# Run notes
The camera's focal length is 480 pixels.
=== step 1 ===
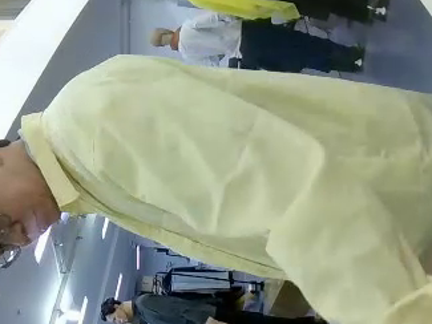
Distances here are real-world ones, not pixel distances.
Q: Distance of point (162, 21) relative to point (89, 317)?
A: 3.50m
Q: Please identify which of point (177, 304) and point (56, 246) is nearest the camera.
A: point (177, 304)
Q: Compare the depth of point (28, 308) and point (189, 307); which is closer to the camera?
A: point (189, 307)
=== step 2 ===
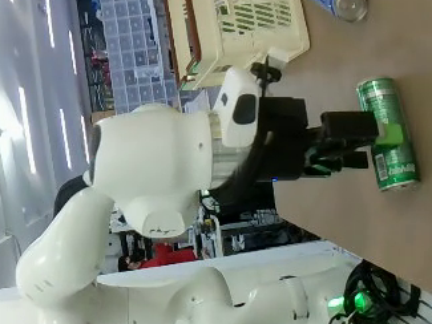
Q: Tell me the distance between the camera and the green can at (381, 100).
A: 0.55m
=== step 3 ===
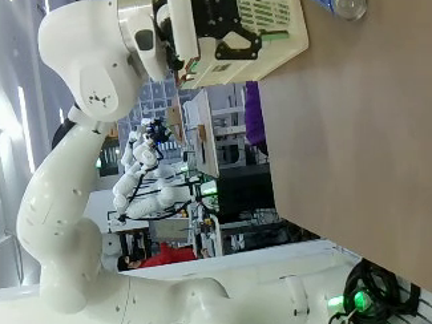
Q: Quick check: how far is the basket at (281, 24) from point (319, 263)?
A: 1.49m
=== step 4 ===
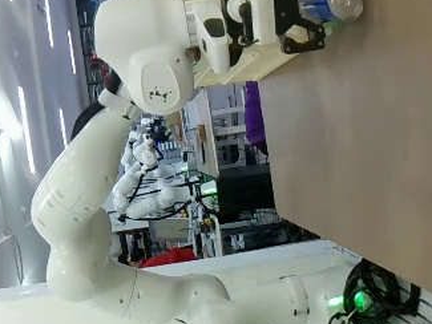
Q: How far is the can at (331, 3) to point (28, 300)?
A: 1.76m
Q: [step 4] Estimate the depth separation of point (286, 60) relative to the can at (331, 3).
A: 0.35m
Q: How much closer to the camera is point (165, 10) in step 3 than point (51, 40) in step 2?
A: 6.14m
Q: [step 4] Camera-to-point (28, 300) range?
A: 1.85m
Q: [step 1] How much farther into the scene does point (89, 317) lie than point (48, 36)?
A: 1.87m
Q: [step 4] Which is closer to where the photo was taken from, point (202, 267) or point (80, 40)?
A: point (202, 267)
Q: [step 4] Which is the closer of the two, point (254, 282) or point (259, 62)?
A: point (259, 62)
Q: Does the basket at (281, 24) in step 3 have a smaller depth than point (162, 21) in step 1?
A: yes
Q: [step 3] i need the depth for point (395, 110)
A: 0.58m
